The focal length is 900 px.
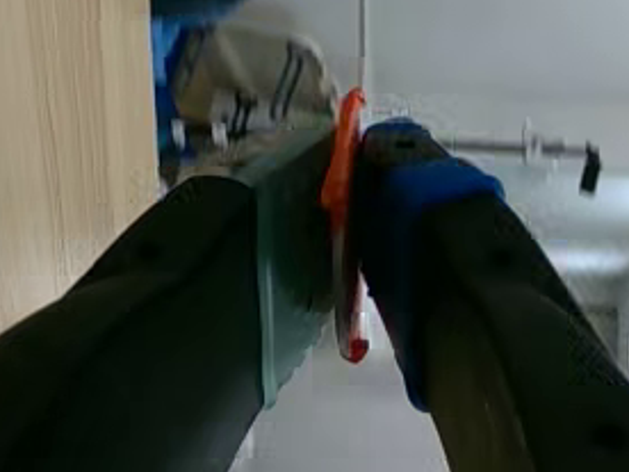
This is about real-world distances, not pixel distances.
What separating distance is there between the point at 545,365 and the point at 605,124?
2662 mm

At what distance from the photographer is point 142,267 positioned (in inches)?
3.54

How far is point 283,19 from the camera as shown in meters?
2.186

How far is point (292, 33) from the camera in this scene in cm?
213.0

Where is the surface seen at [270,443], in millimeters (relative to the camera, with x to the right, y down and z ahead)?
(-105, 526, 2400)

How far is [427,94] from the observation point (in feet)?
8.613

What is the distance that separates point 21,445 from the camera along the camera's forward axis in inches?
2.63

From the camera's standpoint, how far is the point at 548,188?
261.7 cm

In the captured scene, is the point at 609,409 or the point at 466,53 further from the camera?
the point at 466,53

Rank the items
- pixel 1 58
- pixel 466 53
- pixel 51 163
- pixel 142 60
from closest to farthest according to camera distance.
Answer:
pixel 1 58, pixel 51 163, pixel 142 60, pixel 466 53

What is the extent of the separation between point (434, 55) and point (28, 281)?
6.653ft

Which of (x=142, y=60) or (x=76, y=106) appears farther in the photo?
(x=142, y=60)

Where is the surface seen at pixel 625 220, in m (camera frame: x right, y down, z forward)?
(0.956, -0.045, 2.664)

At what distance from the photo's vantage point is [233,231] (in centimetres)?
9.7

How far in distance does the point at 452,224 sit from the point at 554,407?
1.23 inches

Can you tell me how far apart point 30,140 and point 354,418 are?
2.030 meters

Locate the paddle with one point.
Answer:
(347, 197)

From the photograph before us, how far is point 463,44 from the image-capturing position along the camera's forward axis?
2.249 meters
